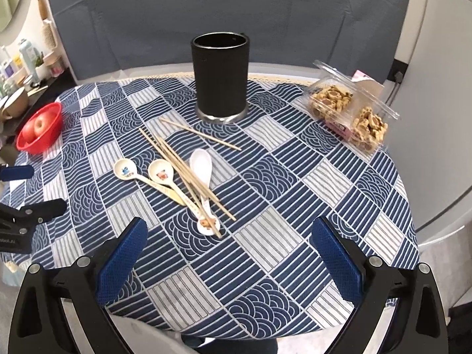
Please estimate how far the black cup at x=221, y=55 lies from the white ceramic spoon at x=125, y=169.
Around 10.1 inches.
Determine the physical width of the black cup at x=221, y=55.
About 3.8 inches, judging by the image.
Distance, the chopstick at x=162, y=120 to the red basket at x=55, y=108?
Estimated: 14.0 inches.
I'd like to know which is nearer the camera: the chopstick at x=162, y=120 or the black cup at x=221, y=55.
The black cup.
